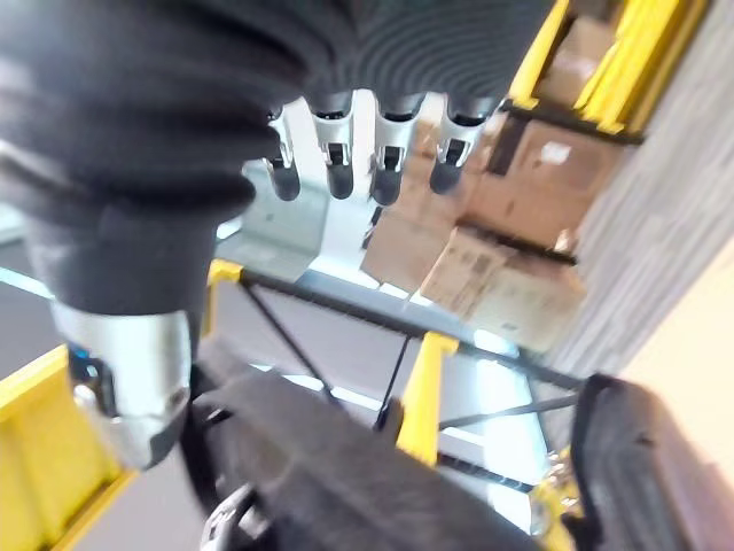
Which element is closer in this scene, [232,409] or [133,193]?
[133,193]

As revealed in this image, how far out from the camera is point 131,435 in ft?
0.300

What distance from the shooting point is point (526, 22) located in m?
0.081

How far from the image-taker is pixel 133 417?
0.290 ft

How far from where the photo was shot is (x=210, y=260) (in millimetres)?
79

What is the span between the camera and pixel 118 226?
0.060 m

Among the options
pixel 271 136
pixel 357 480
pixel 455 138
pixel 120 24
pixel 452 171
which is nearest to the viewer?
pixel 120 24

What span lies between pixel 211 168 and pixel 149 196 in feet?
0.037

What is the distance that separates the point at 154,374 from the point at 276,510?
13.3cm

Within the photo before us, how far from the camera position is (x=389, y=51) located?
7.6cm

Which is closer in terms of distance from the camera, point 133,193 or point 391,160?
point 133,193

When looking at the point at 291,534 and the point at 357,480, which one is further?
the point at 291,534

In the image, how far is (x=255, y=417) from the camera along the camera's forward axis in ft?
0.505

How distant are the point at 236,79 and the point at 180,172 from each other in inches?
0.69

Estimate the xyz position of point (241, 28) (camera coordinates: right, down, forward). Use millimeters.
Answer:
(-16, -40, 55)

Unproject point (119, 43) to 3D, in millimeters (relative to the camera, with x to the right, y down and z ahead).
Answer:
(-32, -35, 50)

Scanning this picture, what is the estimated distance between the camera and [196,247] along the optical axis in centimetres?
7.0

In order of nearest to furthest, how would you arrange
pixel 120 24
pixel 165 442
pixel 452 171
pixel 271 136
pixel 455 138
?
pixel 120 24
pixel 271 136
pixel 165 442
pixel 455 138
pixel 452 171

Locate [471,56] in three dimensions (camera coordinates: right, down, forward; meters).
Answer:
(0.031, -0.059, 0.091)

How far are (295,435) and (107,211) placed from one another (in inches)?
4.60

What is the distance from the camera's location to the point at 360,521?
0.121 metres

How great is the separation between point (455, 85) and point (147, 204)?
0.080 m
